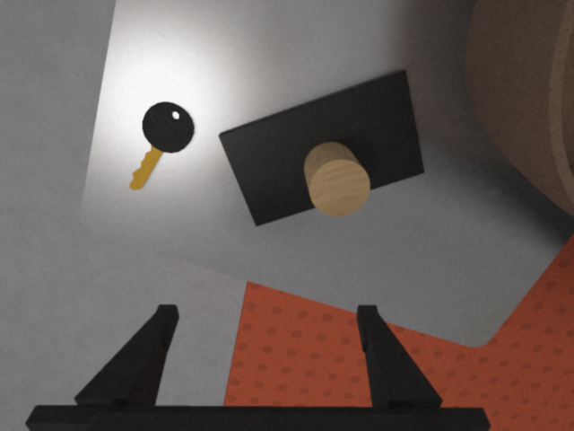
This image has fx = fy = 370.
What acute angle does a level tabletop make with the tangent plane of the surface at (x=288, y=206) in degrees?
0

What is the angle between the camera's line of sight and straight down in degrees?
25

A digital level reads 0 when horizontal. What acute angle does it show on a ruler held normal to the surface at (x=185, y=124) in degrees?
90

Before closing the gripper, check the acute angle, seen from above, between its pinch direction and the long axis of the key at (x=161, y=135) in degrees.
45

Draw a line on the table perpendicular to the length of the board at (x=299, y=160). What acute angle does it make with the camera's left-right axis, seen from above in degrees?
75

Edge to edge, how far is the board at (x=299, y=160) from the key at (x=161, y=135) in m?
0.014

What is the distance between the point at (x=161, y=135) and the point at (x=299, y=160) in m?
0.077

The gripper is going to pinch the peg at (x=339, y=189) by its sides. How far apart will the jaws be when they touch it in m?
0.029

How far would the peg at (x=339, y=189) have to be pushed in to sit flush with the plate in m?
0.035

